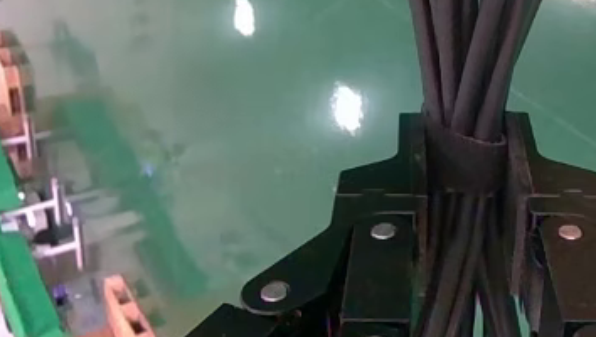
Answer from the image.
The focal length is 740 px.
Quick one: depth of the spot at 339,127, in centimetres? Number only. 78.1
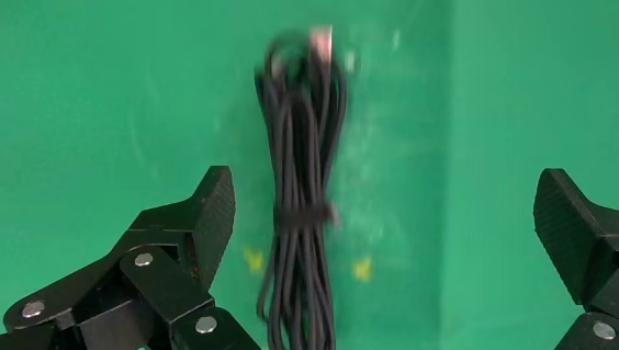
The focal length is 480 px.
Quick one: depth of the spot at 527,86, in centimetres? Number only. 23.6
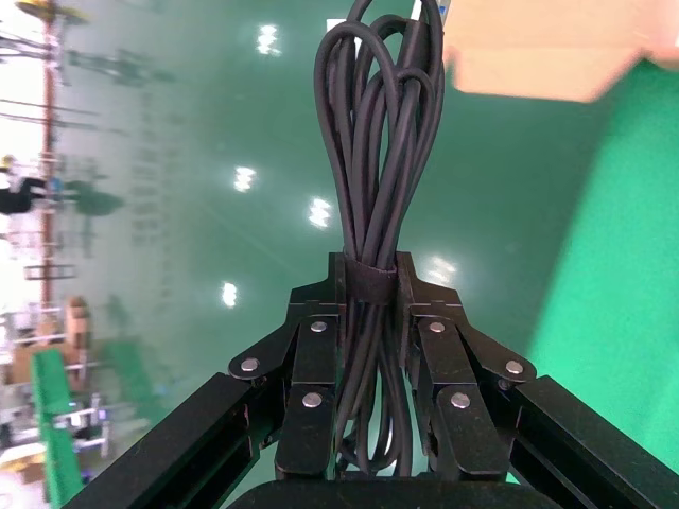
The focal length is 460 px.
Quick one: depth of the spot at 522,429, in centimetres? Number only. 10.2
